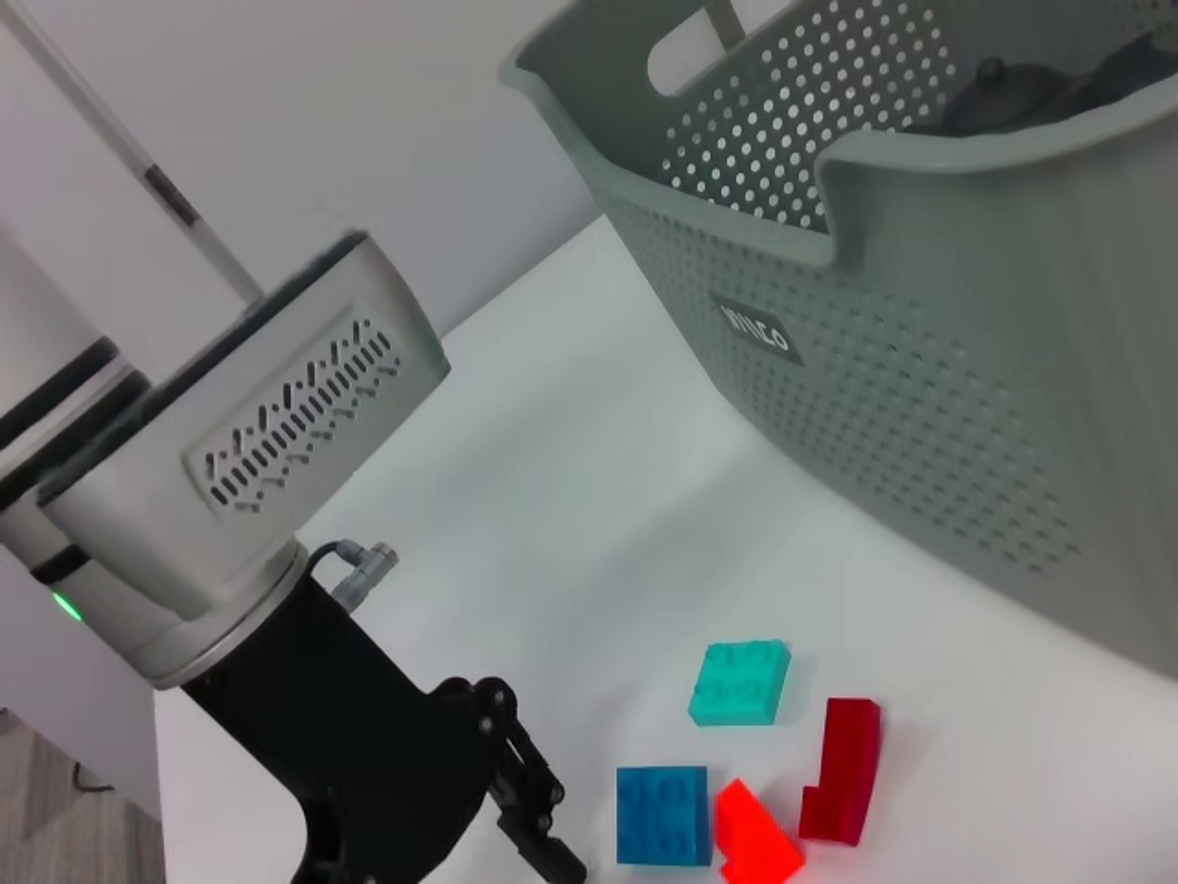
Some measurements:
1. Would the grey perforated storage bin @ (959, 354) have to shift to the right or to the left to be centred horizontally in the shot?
left
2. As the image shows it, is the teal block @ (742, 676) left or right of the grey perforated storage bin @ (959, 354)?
left
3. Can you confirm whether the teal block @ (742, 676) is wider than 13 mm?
yes
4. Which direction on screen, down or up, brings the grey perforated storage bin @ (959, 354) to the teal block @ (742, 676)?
down
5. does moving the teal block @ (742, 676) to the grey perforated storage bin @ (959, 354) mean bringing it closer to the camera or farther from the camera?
closer
